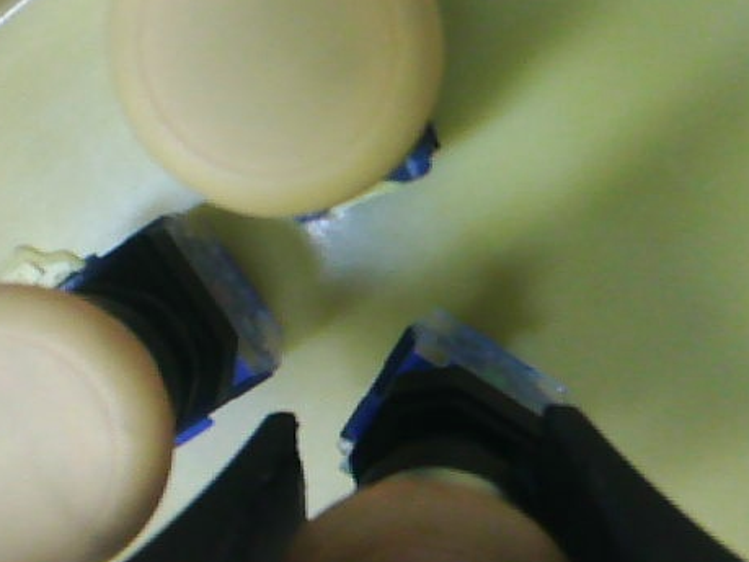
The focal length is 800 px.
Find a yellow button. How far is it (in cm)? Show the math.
Location: (278, 44)
Opposite edges: (111, 48), (441, 48)
Span in the image = 441 - 111 = 330 px
True span ≈ 3.8 cm
Depth = focal length · true span / span in the image = 800 · 3.8 / 330 = 9.2 cm
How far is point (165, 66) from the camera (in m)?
0.091
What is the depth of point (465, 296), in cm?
17.1
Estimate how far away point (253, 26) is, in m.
0.091
